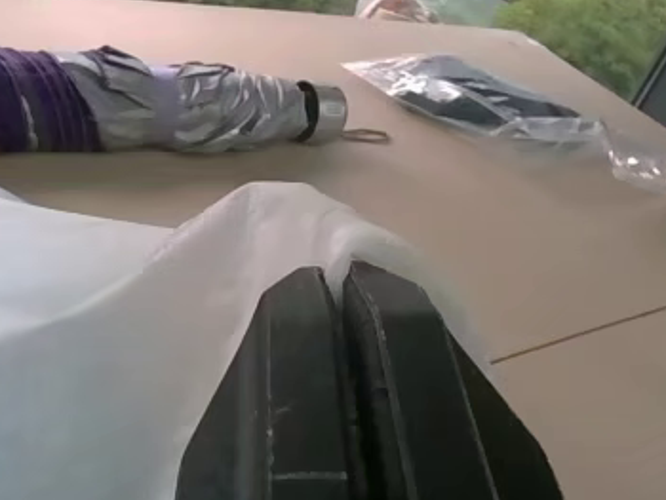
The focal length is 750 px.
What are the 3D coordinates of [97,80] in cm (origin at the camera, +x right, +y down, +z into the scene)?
(-11.0, -7.9, 34.1)

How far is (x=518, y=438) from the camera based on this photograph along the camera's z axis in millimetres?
68

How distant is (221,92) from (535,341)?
0.197m

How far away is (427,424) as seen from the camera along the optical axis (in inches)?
2.61

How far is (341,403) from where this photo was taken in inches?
2.67

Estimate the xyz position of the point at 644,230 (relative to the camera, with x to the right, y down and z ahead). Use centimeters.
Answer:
(20.3, -1.3, 51.1)

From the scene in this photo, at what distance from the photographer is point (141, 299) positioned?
111 mm

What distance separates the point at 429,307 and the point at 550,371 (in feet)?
0.920

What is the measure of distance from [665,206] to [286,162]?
30.3cm

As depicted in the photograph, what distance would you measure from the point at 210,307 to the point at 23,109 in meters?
0.251

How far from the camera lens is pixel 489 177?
0.496m

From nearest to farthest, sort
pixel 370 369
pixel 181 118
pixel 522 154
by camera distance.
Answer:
pixel 370 369, pixel 181 118, pixel 522 154

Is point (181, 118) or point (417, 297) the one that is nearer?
point (417, 297)

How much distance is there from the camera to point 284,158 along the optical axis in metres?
0.417

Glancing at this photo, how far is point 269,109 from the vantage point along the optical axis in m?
0.397

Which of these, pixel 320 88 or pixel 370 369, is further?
pixel 320 88

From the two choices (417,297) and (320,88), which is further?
(320,88)

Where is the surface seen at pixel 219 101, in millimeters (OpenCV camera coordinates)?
(-58, -76, 379)

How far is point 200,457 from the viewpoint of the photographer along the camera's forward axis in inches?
2.59

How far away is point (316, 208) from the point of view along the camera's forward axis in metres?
0.115

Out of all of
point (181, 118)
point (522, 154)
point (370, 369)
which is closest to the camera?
point (370, 369)

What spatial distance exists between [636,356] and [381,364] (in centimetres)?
34.1

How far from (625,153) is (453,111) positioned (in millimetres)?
140
